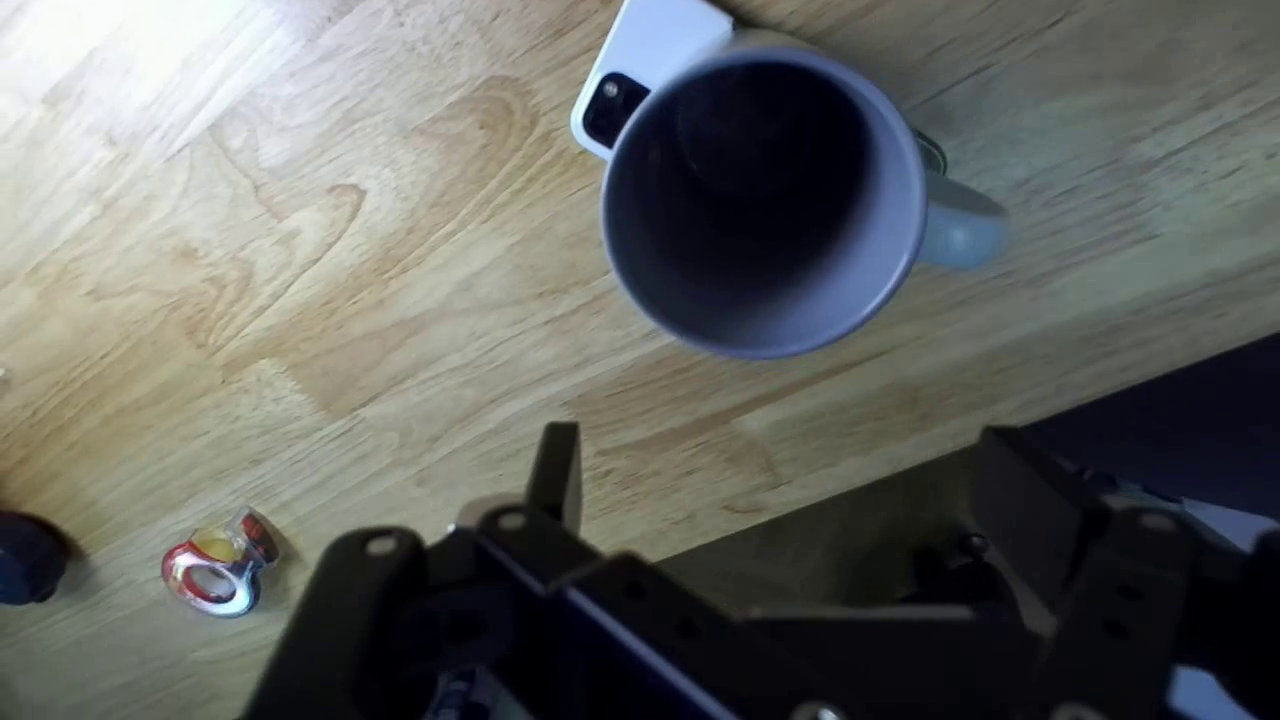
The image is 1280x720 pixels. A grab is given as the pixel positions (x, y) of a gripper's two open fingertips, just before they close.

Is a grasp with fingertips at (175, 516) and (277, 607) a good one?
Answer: Yes

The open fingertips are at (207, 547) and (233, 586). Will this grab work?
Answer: No

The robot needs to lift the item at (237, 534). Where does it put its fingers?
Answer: [[188, 518], [273, 607]]

